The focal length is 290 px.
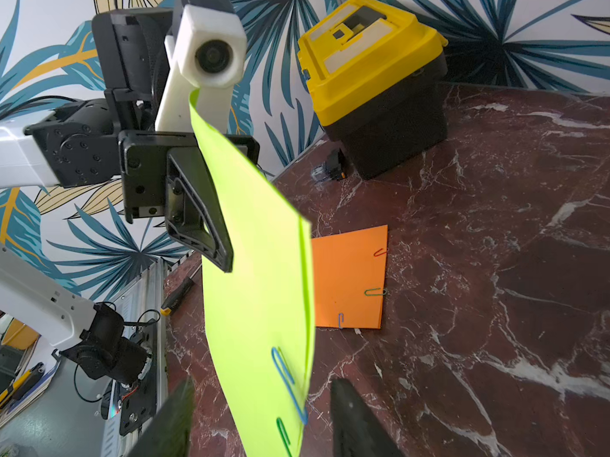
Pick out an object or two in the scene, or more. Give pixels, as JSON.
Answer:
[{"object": "blue paperclip", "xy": [288, 382]}, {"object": "green paperclip", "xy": [286, 444]}]

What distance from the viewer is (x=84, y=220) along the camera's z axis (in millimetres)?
627

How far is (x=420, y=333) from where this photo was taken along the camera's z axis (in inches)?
13.25

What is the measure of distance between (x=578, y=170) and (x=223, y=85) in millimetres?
400

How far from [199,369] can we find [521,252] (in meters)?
0.45

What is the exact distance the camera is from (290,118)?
2.463 feet

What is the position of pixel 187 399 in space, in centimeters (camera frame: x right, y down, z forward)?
(-3.5, 4.7, 8.2)

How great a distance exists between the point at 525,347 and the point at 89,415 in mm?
677

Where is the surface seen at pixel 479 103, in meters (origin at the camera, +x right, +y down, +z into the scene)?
(0.273, -0.187, 0.515)

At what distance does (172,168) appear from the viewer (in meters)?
0.18

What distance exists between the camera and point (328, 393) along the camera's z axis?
0.34 m

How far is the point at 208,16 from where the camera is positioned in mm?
141

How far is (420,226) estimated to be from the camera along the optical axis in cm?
42.2

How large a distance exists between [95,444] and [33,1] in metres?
0.73

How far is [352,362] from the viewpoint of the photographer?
34.8 cm

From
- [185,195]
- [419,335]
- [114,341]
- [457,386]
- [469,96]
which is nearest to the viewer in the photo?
[185,195]

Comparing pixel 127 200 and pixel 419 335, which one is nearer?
pixel 127 200

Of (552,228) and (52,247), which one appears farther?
(52,247)
